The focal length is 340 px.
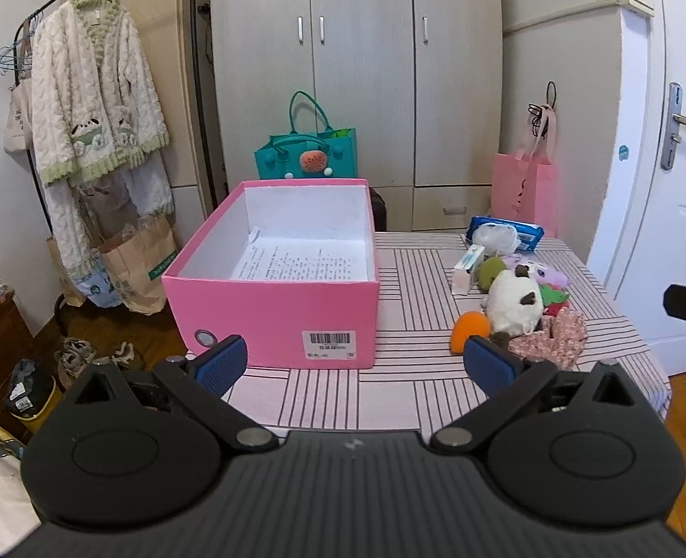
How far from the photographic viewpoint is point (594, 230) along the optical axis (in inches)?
25.87

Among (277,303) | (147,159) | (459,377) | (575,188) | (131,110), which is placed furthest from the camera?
(147,159)

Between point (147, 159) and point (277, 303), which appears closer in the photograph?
point (277, 303)

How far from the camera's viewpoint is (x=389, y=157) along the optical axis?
1189mm

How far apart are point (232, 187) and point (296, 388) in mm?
1074

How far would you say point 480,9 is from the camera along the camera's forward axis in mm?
867

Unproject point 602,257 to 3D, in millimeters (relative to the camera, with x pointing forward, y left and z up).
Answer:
(678, -657, 43)

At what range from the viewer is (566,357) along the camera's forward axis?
0.29m

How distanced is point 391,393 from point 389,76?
108.0 centimetres

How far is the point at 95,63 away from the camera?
0.72 metres

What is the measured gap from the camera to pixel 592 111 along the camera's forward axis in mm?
583

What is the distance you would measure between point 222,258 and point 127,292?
3.228 feet

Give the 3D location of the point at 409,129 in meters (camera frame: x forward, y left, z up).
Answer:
(1.133, -0.240, 0.540)

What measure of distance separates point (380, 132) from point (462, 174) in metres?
0.37

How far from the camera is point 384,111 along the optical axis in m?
1.09

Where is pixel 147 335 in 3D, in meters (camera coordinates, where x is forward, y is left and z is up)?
(1.362, 0.898, -0.268)

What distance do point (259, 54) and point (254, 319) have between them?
3.440ft

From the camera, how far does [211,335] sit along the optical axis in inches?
12.75

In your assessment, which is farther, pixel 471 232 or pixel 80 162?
pixel 80 162

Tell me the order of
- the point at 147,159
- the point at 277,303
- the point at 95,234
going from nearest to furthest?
the point at 277,303 < the point at 147,159 < the point at 95,234

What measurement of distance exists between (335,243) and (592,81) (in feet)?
2.44

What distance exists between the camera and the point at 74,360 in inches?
42.17

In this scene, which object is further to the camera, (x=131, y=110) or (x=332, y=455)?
(x=131, y=110)
